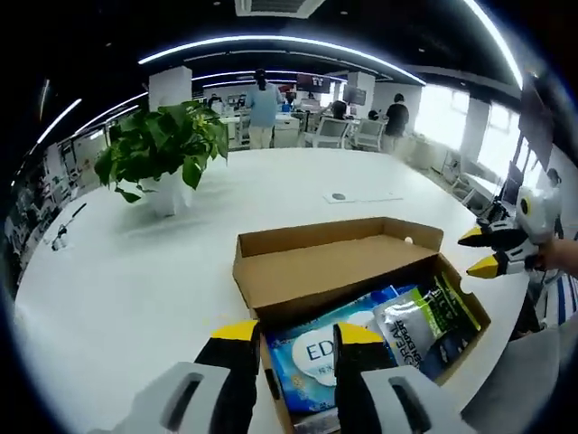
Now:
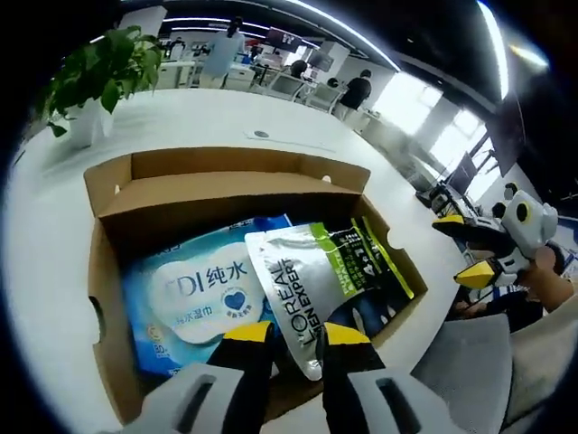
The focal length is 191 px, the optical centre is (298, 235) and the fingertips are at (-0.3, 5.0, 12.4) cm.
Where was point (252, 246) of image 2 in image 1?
[377, 315]
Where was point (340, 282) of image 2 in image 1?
[432, 329]
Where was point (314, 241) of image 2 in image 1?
[413, 303]
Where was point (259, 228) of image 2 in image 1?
[377, 300]
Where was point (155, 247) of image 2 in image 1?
[296, 321]
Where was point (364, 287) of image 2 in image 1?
[446, 329]
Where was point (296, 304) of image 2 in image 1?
[406, 348]
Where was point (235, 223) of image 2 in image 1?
[358, 298]
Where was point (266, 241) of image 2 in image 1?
[385, 310]
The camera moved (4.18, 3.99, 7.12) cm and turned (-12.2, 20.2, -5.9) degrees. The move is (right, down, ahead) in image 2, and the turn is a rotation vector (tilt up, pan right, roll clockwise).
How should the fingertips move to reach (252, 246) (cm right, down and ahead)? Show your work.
Match in image 1: (377, 315)
Lens distortion: too large to triangulate
Depth ≈ 14.2 cm
Right of the camera = (x − centre x) × depth ÷ focal length = (252 − 298) × 14.2 ÷ 191 = -3.4 cm
Down from the camera = (y − centre y) × depth ÷ focal length = (246 − 235) × 14.2 ÷ 191 = 0.8 cm
From the fingertips = (right, down, depth) − fingertips = (-3.4, 0.8, 14.2) − (-0.3, 5.0, 12.4) = (-3.1, -4.2, 1.8) cm
Is that point where the fingertips would close? no
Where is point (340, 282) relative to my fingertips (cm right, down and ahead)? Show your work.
Match in image 1: (432, 329)
Lens distortion: too large to triangulate
Depth ≈ 15.7 cm
Right of the camera ≈ 3.6 cm
Down from the camera ≈ 4.0 cm
From the fingertips = (right, down, depth) − fingertips = (3.6, 4.0, 15.7) − (-0.3, 5.0, 12.4) = (3.9, -1.0, 3.3) cm
Is that point where the fingertips would close? no
